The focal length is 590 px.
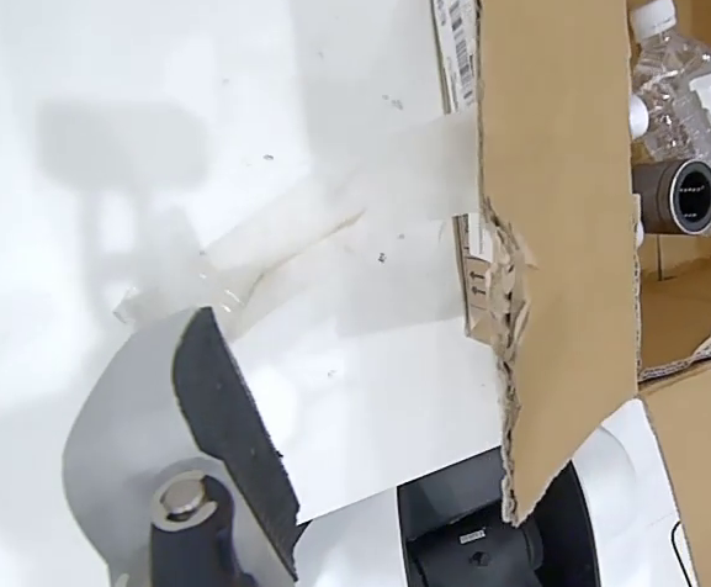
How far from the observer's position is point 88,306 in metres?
0.32

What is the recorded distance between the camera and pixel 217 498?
0.09 metres

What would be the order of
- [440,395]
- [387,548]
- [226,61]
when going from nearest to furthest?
[226,61] → [440,395] → [387,548]

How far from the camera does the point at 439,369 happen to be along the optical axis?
393 mm

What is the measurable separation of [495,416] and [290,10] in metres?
0.28

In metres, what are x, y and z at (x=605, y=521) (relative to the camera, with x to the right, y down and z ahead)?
(0.371, 0.345, 0.814)

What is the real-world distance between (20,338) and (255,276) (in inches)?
4.41

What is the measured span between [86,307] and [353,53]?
194 millimetres

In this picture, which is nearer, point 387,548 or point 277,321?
point 277,321

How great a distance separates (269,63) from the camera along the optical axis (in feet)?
1.11

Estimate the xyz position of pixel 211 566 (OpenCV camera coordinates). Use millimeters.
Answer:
(-18, 34, 77)

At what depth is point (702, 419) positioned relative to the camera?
25.0 cm

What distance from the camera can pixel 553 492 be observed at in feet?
2.79

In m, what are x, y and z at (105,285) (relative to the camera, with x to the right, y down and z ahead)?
(-0.121, -0.003, 0.325)

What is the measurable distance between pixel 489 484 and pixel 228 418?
868mm

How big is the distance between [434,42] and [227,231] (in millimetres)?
167

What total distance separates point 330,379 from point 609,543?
683mm

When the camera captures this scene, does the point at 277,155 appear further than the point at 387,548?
No

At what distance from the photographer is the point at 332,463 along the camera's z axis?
0.38 metres

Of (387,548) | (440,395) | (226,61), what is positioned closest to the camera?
(226,61)

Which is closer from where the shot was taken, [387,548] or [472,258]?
[472,258]

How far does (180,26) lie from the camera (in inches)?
12.78

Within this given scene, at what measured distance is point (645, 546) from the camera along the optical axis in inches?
33.63
